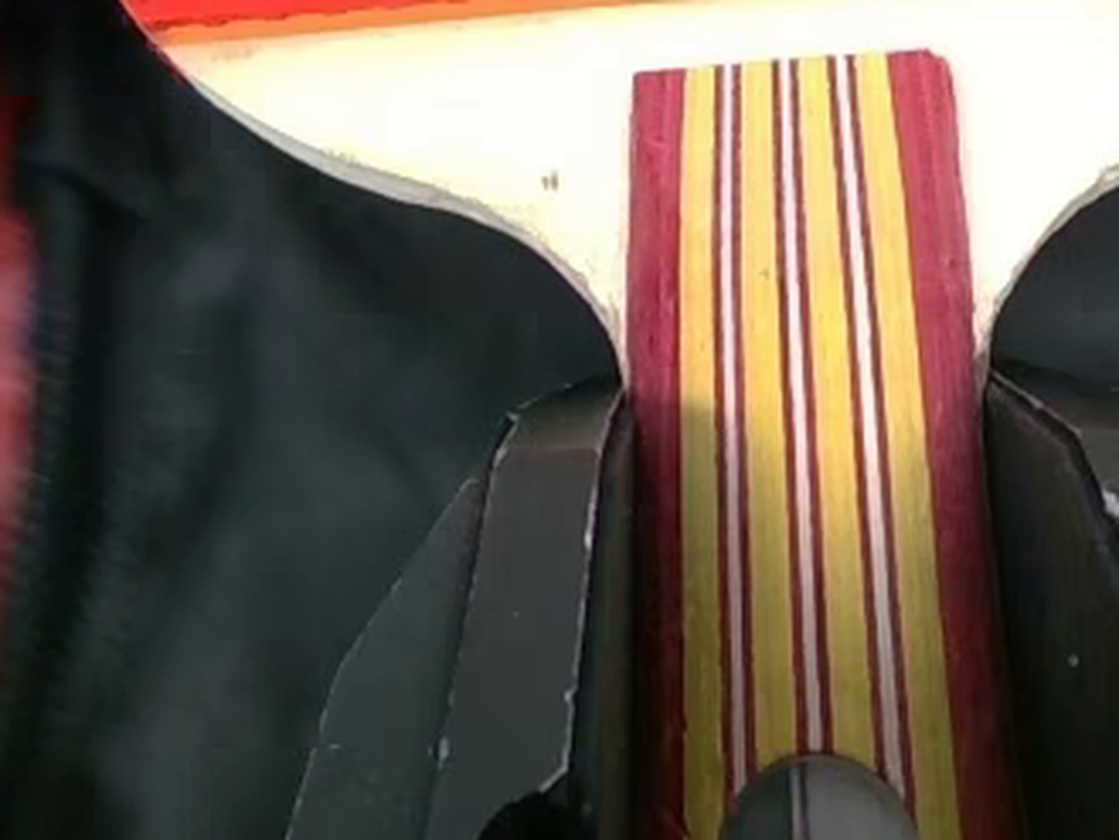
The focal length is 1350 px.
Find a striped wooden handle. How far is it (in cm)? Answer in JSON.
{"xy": [831, 834], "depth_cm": 7.7}
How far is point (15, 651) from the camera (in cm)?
11.5
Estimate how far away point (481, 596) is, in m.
0.068
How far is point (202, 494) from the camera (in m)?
0.122
